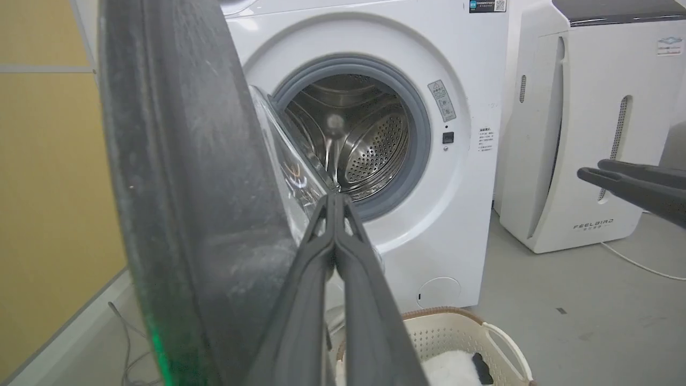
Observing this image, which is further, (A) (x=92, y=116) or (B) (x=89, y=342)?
(A) (x=92, y=116)

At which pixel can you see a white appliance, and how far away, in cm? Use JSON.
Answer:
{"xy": [590, 106], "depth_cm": 65.2}

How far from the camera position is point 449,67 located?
1.516 ft

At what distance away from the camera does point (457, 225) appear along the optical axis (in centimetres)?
57.8

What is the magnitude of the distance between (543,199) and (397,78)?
66.3cm

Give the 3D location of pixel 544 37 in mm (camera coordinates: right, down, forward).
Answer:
(550, -397, 673)

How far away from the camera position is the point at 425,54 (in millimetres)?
462

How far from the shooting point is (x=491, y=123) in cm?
49.6

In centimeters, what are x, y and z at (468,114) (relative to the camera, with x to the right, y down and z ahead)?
(24.3, -13.3, 49.4)

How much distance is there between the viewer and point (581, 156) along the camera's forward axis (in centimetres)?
70.2

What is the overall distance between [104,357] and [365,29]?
104.5 cm

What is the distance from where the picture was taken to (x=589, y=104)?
64.9 centimetres

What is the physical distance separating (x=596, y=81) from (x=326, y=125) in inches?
29.29

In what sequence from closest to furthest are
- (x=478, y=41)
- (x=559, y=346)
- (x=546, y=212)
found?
(x=478, y=41) < (x=559, y=346) < (x=546, y=212)

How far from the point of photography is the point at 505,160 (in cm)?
100.2

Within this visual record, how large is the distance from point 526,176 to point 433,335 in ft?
1.996

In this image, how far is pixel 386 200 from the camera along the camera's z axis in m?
0.566

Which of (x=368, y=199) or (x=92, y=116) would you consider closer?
(x=368, y=199)
